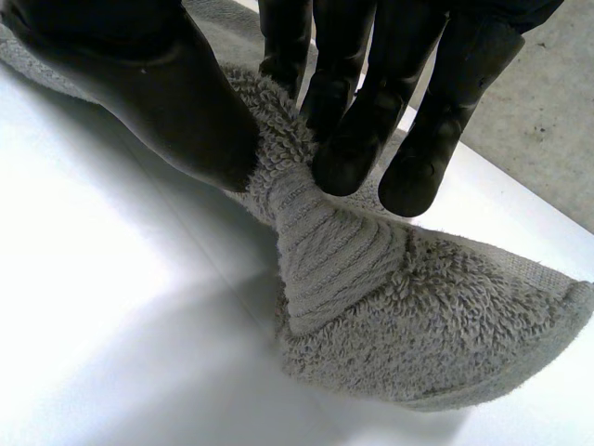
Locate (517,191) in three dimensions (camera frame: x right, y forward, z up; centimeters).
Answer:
(32.4, 52.6, 4.1)

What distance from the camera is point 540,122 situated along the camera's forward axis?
52.7cm

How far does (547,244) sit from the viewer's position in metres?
0.430

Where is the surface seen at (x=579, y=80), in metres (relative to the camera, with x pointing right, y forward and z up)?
(0.386, 0.489, 0.188)

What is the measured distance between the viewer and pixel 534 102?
1.734 feet

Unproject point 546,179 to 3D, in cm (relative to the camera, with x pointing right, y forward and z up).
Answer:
(37.4, 53.6, 5.9)

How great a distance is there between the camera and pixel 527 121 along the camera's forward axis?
0.538 meters

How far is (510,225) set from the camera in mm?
434

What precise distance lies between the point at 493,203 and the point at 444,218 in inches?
4.73

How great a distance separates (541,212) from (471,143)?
15.8 cm

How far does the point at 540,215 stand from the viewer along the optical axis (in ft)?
1.611

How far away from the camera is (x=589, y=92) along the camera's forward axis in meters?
0.484

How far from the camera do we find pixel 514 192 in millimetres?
518

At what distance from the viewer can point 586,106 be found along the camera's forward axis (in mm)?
490
